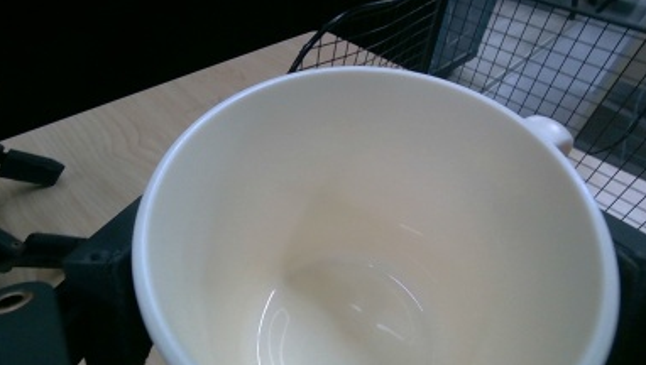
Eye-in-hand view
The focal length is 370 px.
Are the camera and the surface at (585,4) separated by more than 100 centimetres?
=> yes
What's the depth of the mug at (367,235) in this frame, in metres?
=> That's 0.121 metres.
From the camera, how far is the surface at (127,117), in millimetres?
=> I'd say 397 millimetres.
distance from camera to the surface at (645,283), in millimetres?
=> Estimated at 62 millimetres.
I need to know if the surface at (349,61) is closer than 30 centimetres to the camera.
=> no
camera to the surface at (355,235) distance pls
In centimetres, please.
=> Roughly 12.2 centimetres.
